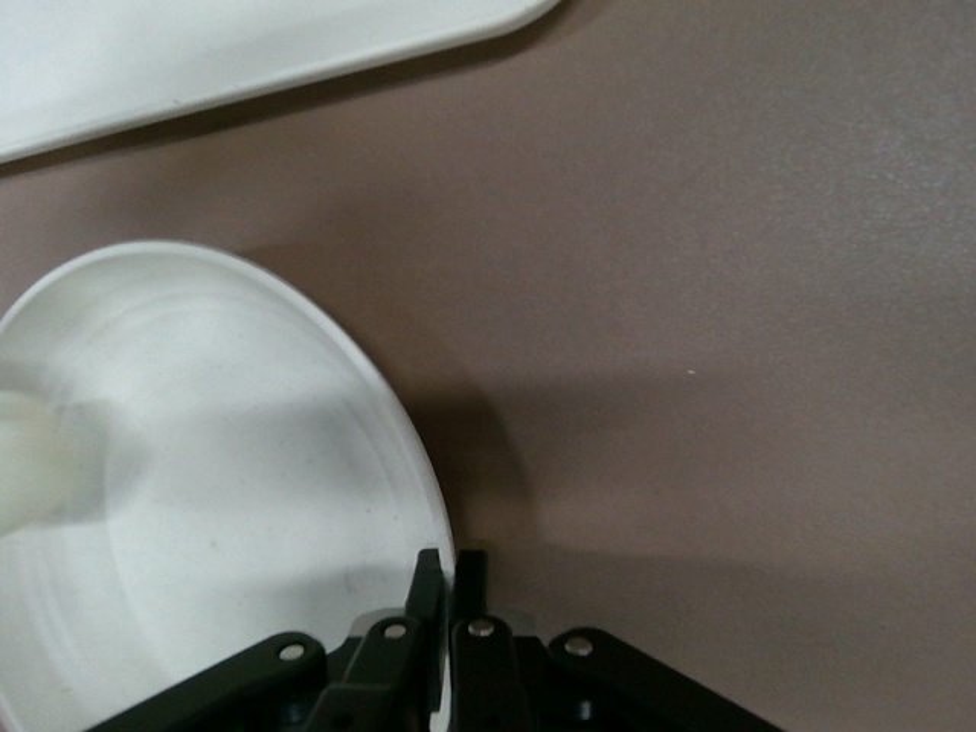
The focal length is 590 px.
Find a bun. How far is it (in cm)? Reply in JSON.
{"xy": [34, 458], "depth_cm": 18.8}
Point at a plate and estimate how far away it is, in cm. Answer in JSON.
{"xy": [229, 458], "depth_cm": 18.9}
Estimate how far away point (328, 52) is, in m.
0.163
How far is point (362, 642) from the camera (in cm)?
11.5
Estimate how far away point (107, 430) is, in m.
0.202
